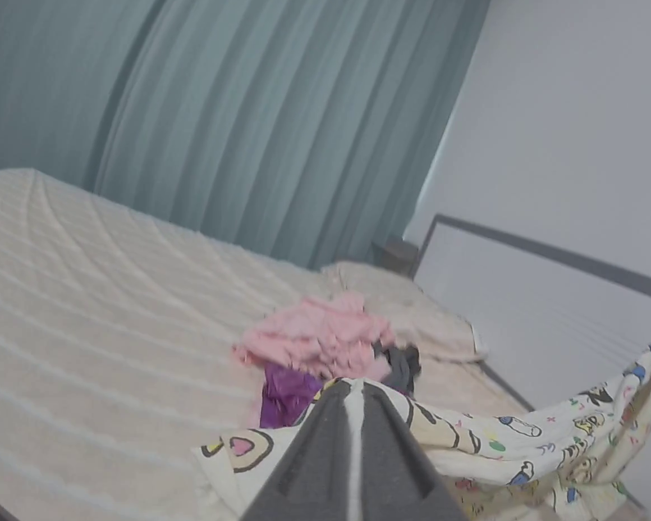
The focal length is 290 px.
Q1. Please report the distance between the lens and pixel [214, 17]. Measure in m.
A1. about 1.163 m

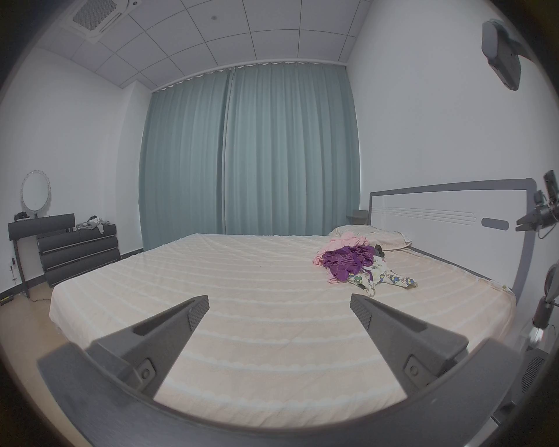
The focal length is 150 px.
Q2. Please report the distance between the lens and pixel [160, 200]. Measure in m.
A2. about 1.850 m

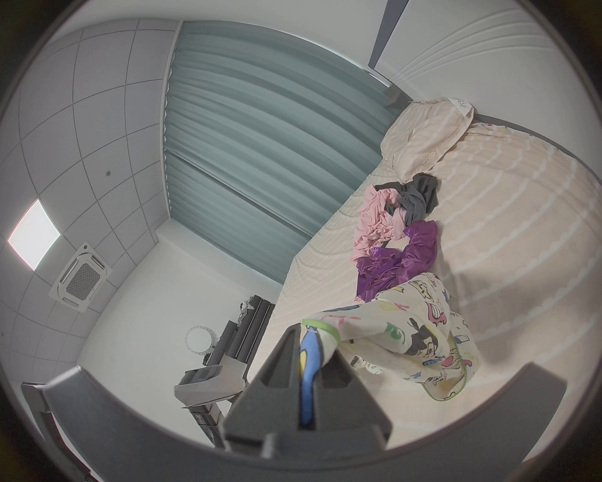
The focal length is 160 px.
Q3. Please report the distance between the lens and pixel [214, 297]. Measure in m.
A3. about 2.846 m

